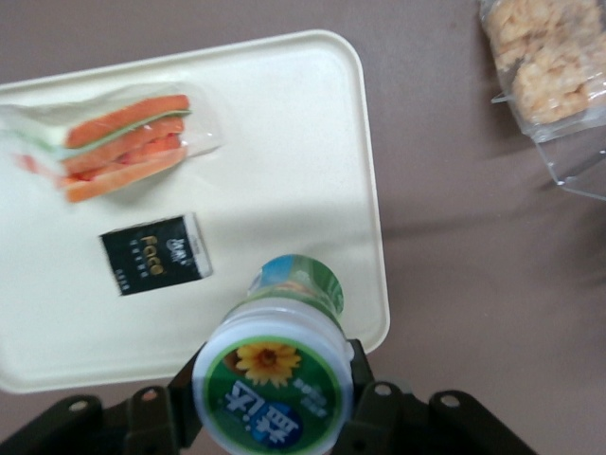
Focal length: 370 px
| farther object (the surface at (277, 239) | the surface at (230, 391)) | surface at (277, 239) |
| estimated depth of the surface at (256, 26) (cm) | 27.5 |
| spatial distance the surface at (569, 412) to the surface at (466, 271) (cm) | 17.4 |
| Euclidean distance the surface at (374, 298) to the surface at (256, 26) (cm) | 23.8 |
| range to the surface at (374, 298) (cm) | 31.5 |
| true distance the surface at (230, 391) to the surface at (482, 387) (cm) | 30.0 |
| the surface at (482, 387) z distance from camera (cm) | 33.3 |
| the surface at (466, 271) depth (cm) | 31.0 |
